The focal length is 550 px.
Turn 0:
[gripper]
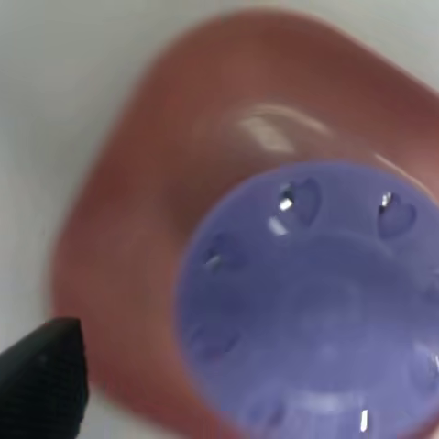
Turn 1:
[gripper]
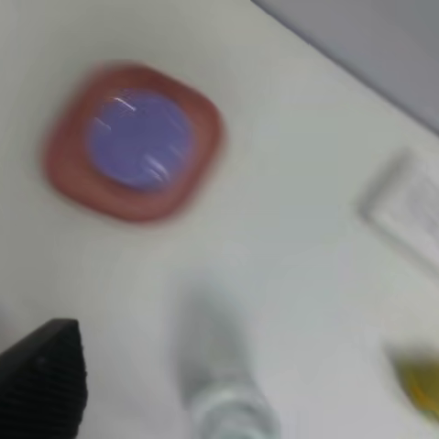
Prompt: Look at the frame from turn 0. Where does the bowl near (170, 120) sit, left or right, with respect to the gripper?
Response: left

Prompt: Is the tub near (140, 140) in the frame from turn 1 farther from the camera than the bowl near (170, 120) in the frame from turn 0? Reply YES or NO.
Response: YES

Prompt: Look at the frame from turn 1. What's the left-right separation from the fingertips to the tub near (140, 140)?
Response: 0.116 meters to the left

